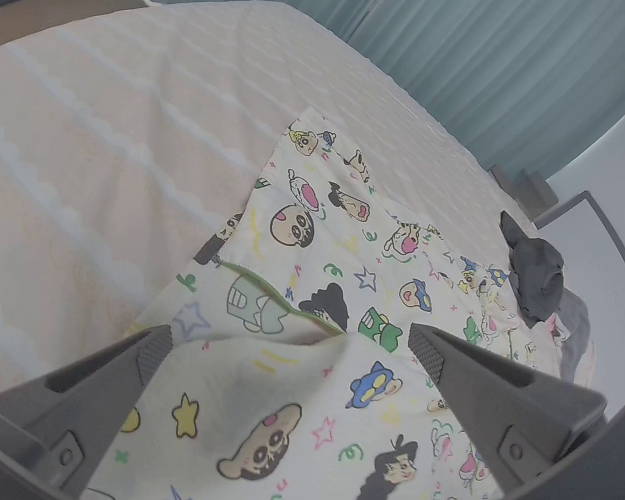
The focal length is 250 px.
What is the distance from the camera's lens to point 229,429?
11.3 cm

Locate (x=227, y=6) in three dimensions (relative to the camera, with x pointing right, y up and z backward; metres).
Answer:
(-0.211, 0.618, -0.435)

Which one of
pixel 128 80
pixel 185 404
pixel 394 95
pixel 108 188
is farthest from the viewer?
pixel 394 95

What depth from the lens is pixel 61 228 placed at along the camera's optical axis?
115mm

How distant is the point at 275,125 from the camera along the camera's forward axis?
28.8cm

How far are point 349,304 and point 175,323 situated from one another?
0.140 m

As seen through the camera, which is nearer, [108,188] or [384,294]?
[108,188]

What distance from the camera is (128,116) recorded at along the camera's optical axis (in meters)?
0.172

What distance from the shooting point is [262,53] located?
0.375 metres

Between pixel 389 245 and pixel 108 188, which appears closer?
pixel 108 188

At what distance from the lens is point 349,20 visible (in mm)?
945

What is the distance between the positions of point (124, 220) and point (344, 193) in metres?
0.232

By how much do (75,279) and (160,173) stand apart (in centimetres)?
10.2

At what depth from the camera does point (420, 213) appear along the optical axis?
0.407m

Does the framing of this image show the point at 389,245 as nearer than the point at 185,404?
No

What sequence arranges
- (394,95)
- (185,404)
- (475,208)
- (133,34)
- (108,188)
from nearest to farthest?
1. (185,404)
2. (108,188)
3. (133,34)
4. (475,208)
5. (394,95)

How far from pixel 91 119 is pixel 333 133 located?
27.4cm

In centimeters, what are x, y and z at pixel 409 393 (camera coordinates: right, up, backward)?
(8.8, -13.2, -21.2)

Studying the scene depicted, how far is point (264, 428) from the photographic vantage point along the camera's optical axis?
0.121 metres

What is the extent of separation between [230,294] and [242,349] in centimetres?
4.1

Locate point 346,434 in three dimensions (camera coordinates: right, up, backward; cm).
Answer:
(2.6, -13.2, -16.3)

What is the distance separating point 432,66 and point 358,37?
0.429 m

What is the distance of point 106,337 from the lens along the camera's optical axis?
0.112m
